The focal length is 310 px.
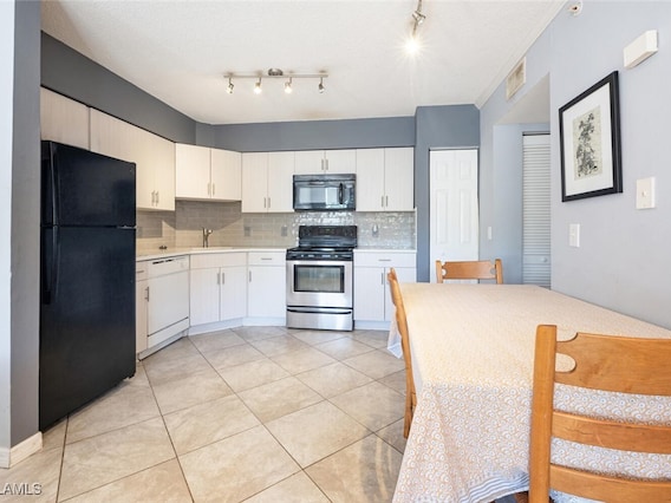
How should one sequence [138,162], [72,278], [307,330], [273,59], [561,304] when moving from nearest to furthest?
[561,304] < [72,278] < [273,59] < [138,162] < [307,330]

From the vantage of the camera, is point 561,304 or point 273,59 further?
point 273,59

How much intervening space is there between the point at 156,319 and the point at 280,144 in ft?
7.96

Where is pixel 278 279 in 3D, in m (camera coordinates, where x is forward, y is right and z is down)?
(3.71, -0.68, 0.33)

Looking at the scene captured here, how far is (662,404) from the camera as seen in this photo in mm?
649

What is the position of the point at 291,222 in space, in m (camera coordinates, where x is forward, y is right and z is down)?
(4.19, -0.59, -0.39)

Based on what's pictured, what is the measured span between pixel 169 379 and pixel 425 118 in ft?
11.4

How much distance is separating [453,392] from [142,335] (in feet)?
9.22

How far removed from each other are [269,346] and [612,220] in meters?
2.77

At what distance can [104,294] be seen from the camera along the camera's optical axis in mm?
2080

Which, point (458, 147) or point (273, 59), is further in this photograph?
point (458, 147)

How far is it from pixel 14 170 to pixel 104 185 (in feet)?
1.74

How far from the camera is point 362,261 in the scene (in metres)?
3.57

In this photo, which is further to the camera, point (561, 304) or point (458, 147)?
point (458, 147)

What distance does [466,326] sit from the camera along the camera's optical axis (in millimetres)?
1080

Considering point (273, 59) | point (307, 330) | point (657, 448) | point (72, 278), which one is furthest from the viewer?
point (307, 330)

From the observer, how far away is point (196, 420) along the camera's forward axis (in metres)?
1.88

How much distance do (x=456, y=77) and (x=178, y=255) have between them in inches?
121

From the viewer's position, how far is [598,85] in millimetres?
1469

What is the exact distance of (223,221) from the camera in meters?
4.22

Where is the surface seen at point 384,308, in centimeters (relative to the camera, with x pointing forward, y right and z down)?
(353, 55, 65)

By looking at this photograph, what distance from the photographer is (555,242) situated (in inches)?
74.9

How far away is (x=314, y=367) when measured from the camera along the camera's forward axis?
103 inches
